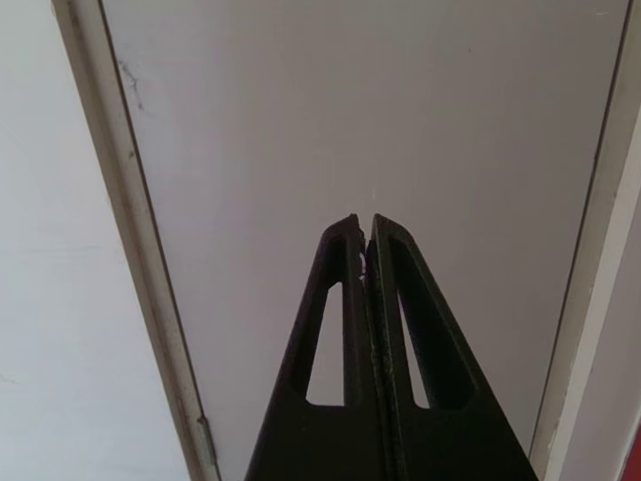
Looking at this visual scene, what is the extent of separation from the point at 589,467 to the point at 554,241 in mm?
396

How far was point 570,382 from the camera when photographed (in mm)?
803

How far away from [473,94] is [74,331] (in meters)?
0.564

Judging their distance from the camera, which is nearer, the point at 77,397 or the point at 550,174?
the point at 550,174

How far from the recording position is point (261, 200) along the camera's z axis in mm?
671

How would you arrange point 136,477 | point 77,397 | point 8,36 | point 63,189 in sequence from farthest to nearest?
point 136,477 > point 77,397 > point 63,189 > point 8,36

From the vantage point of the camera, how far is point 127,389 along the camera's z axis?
79.7 cm

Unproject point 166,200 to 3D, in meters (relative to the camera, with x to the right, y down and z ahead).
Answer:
(-0.181, -0.047, 0.673)

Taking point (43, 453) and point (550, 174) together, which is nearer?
point (550, 174)

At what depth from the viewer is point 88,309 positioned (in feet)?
2.369

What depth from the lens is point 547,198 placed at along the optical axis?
665 mm

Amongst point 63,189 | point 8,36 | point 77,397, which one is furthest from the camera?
point 77,397

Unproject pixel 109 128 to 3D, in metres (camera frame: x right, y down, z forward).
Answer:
(-0.230, -0.121, 0.627)

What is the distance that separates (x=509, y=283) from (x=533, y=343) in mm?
112

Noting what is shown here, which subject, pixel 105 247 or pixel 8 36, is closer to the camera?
pixel 8 36

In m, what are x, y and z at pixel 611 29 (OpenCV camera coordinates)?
(0.281, -0.204, 0.566)

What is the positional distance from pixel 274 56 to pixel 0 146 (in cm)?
30.4

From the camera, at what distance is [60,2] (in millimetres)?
540

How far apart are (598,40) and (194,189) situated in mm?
449

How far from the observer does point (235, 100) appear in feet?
1.996

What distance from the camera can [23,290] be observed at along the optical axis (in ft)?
2.314

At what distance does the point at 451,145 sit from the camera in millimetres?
632

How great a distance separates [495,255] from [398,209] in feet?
0.452
